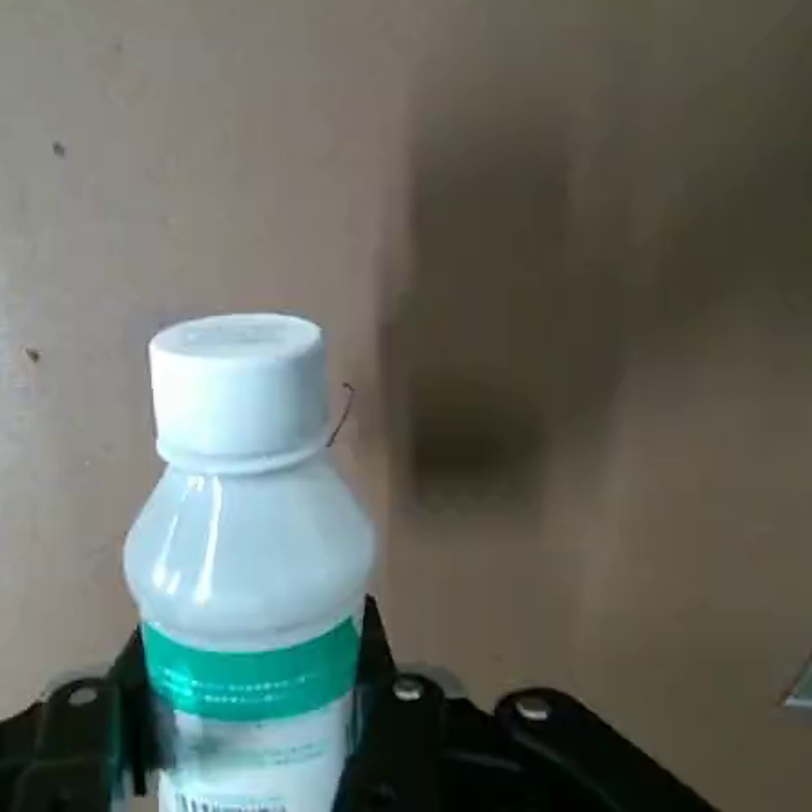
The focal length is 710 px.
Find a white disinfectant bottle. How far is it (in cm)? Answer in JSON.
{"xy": [250, 542], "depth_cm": 10.7}
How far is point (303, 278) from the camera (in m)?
0.175
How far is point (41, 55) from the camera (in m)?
0.158
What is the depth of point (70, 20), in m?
0.155
